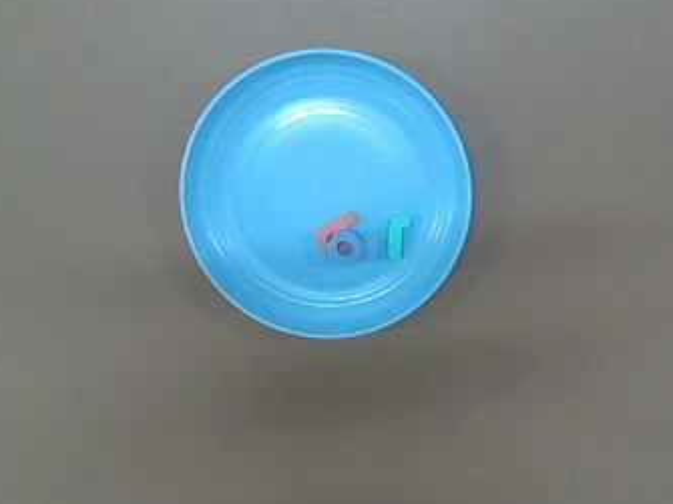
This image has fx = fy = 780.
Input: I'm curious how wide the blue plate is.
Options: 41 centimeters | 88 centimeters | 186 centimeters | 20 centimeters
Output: 20 centimeters
